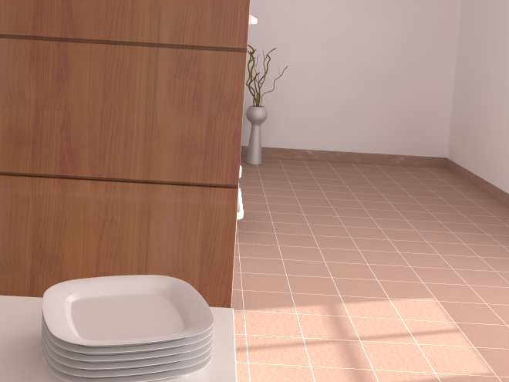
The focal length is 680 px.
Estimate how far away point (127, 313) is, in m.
0.947
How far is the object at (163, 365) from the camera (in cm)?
96.2
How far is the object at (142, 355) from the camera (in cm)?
96.1
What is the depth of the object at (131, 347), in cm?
95.9
